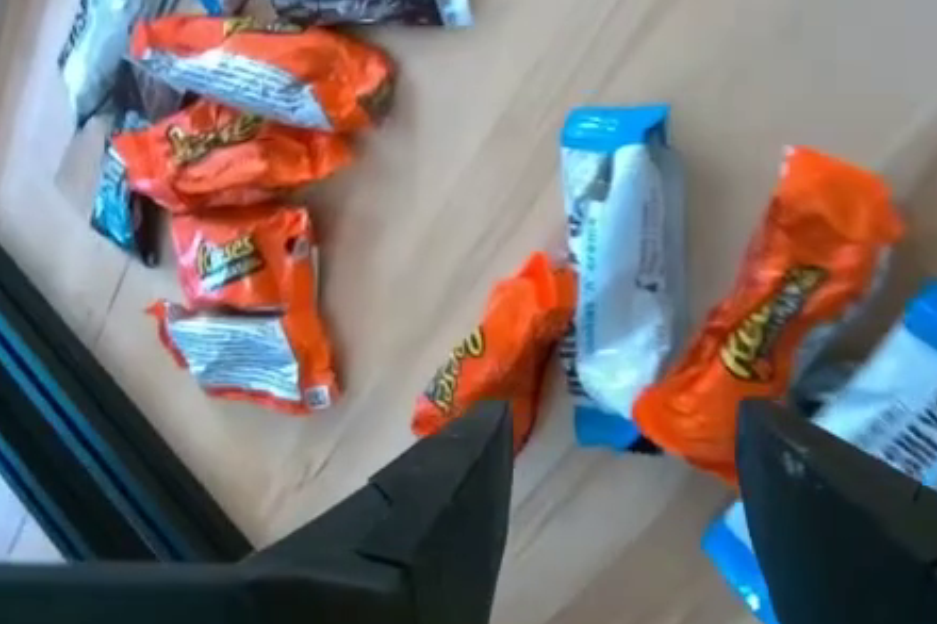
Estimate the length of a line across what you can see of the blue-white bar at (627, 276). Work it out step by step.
Actual size: about 2.7 cm
Edges: (577, 278), (684, 274)
Size in the image = sqrt((684 - 577)^2 + (278 - 274)^2) = 107 px
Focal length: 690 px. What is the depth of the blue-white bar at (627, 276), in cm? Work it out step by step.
Distance from the camera = focal length * actual size / size in the image = 690 * 2.7 / 107 = 17.4 cm
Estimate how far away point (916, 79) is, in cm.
15.1
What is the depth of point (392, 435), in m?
0.24
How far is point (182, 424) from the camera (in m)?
0.28
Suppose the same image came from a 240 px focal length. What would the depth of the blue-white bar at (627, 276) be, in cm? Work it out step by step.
Distance from the camera = focal length * actual size / size in the image = 240 * 2.7 / 107 = 6.1 cm
